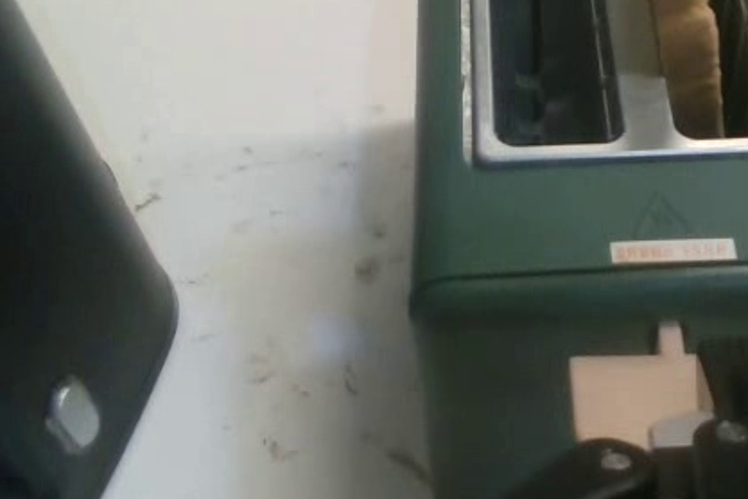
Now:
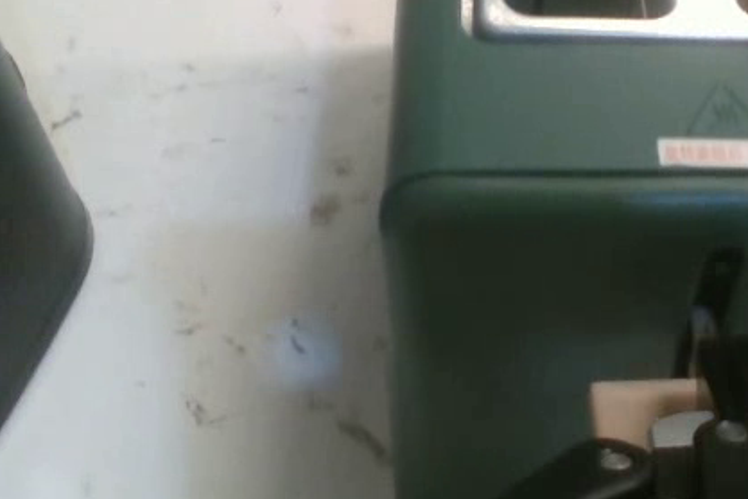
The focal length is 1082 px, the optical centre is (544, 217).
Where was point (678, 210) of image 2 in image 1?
[627, 296]
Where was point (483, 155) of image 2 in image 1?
[481, 262]
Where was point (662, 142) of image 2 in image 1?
[614, 245]
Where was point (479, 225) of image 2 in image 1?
[481, 314]
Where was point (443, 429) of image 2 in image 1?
[468, 459]
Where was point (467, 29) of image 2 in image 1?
[467, 160]
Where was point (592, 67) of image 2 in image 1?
[562, 186]
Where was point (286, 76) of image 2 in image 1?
[328, 152]
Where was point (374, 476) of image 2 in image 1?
[418, 494]
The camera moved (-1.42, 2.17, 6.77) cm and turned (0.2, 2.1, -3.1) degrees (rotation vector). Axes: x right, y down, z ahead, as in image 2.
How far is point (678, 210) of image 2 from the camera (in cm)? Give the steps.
Same point in image 1: (627, 296)
Lens distortion: small
Corrected for the turn = (627, 296) rotated by (-0.2, -2.1, 3.1) degrees = (583, 303)
Shift in x = 583 - 678 = -95 px
Pixels from centre = 583 - 544 = 39 px
Depth = (focal length * move right - pixels from centre * move ahead) / shift = (1082 * (-1.42) - 39 * 6.77) / (-95) = (-1536.44 - 264.03) / (-95) = -1800.47 / (-95) = 19.0 cm
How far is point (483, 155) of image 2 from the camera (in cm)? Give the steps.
Same point in image 1: (481, 262)
Lens distortion: small
Corrected for the turn = (481, 262) rotated by (-0.2, -2.1, 3.1) degrees = (439, 261)
Shift in y = 261 - 155 = 106 px
Pixels from centre = 261 - 217 = 44 px
Depth = (focal length * move down - pixels from centre * move ahead) / shift = (1082 * 2.17 - 44 * 6.77) / 106 = (2347.94 - 297.88) / 106 = 2050.06 / 106 = 19.3 cm
